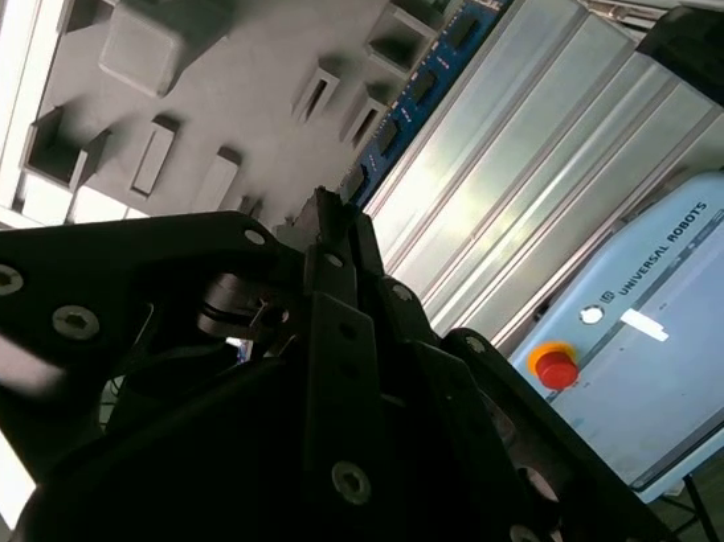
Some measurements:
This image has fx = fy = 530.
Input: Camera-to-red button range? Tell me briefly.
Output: Depth: 39.5 centimeters.
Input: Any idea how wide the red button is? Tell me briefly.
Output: Approximately 2.6 centimeters.
